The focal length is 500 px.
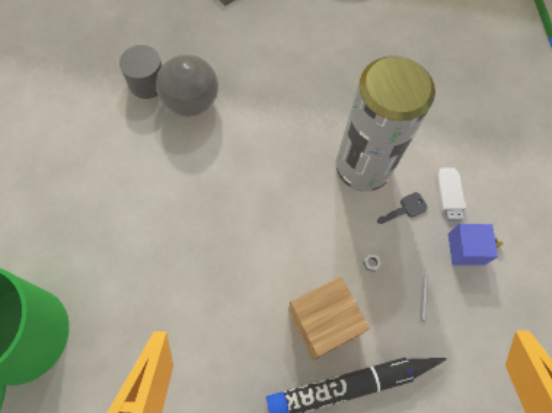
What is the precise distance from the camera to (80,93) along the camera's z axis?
488 mm

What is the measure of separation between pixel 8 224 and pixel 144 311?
0.146 metres

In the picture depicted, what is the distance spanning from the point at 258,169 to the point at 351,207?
3.63 inches

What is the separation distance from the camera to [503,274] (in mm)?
432

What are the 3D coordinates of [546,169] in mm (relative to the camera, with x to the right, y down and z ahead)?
(256, -35, 469)

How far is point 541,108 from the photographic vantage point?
1.617ft

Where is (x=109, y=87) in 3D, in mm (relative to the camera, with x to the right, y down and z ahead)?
(-163, -117, 491)

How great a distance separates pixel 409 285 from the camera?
42.7 cm

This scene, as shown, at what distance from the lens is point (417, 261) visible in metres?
0.435

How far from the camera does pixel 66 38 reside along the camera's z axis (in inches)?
20.10

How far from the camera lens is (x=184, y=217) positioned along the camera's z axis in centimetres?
44.5

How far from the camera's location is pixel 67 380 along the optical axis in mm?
396
